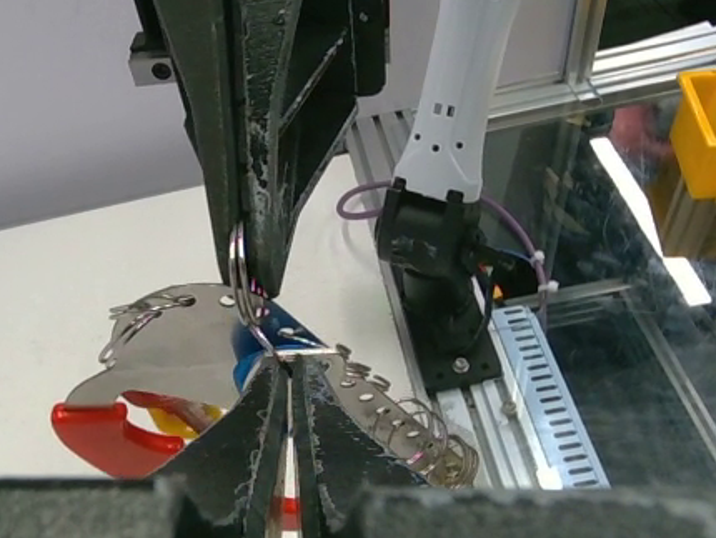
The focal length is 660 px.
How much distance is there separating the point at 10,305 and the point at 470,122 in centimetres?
53.5

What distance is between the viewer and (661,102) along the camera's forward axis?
0.805m

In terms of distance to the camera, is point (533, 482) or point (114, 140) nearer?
point (533, 482)

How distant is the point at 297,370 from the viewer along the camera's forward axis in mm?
132

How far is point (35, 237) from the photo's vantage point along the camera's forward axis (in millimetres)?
770

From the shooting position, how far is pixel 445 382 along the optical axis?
1.907ft

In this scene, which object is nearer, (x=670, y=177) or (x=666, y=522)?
(x=666, y=522)

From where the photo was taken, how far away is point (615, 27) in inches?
80.37

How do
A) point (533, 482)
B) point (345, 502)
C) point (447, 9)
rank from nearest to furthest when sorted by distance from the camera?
point (345, 502), point (447, 9), point (533, 482)

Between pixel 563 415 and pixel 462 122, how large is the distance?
256 millimetres

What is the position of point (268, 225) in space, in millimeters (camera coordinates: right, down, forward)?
(-19, -9, 140)

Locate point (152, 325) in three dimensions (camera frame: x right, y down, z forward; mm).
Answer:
(-48, 13, 148)

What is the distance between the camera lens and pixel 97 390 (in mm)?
157

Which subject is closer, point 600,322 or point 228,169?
point 228,169

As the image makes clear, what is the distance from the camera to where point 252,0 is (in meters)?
0.137

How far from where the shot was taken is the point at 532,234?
691mm

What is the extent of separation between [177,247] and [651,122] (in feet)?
1.841

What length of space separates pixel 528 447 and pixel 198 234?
42.1 centimetres

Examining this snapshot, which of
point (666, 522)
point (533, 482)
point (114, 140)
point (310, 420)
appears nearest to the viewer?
point (666, 522)

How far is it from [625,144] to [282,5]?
0.706 metres

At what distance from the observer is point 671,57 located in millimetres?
858

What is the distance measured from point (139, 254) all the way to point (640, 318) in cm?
52.2

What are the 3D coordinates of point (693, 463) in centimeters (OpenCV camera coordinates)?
(25.7, 15.0, 52.1)
